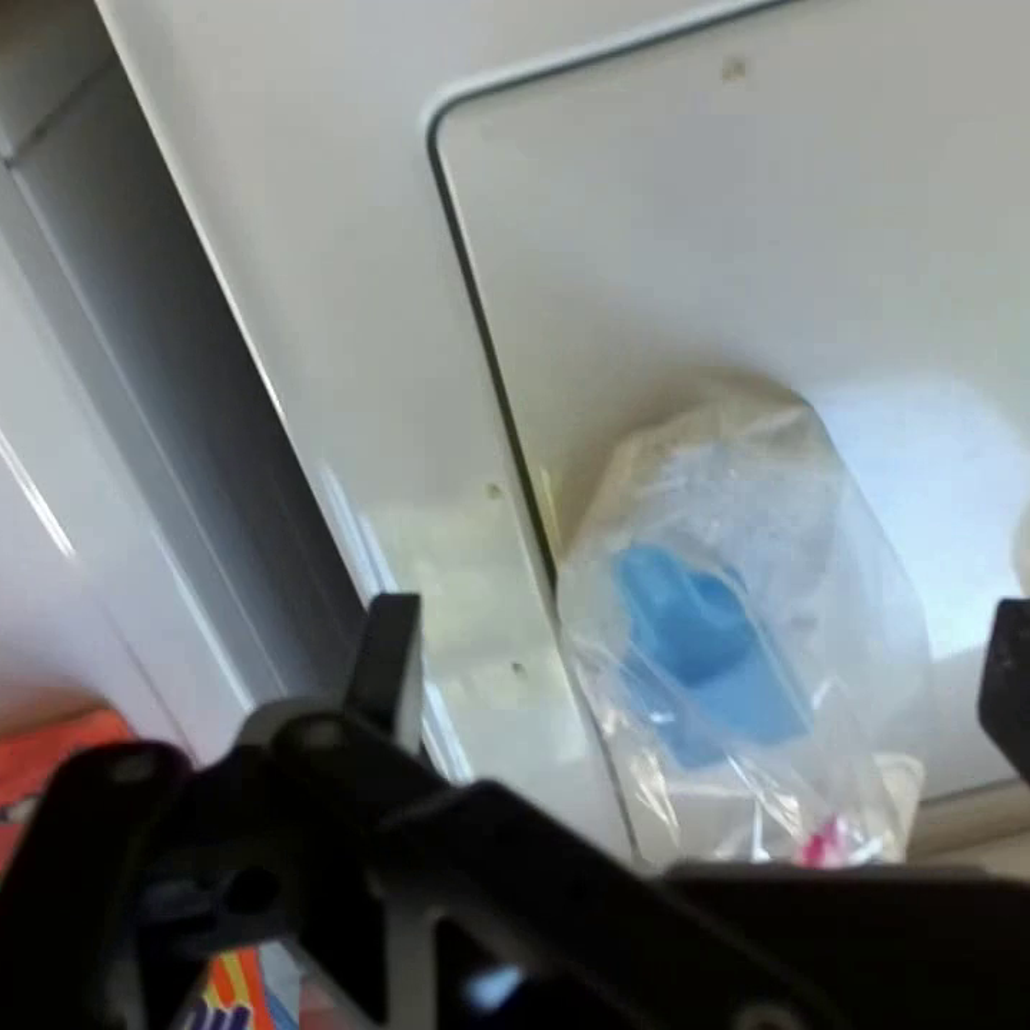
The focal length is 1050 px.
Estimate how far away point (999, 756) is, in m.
0.59
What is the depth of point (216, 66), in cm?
33.3
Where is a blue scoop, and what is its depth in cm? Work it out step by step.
Pixel: (700, 655)
Endpoints: (628, 688), (754, 619)
Size in pixels = √((754 − 628)² + (688 − 619)²) = 144 px
Physical size ≈ 5.8 cm
Depth = focal length × physical size ÷ size in pixels = 1050 × 5.8 ÷ 144 = 42.3 cm
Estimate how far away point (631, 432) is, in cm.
43.2
